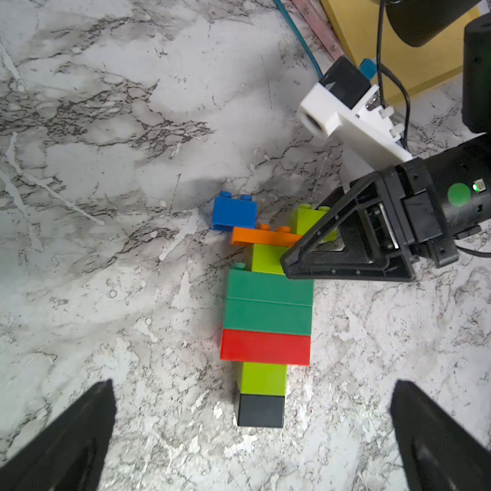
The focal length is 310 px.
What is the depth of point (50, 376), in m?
0.187
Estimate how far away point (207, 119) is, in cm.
25.8
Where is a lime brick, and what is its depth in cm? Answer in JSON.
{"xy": [261, 377], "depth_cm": 21.4}
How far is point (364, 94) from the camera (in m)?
0.206
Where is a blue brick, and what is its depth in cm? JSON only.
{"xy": [234, 213], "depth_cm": 23.2}
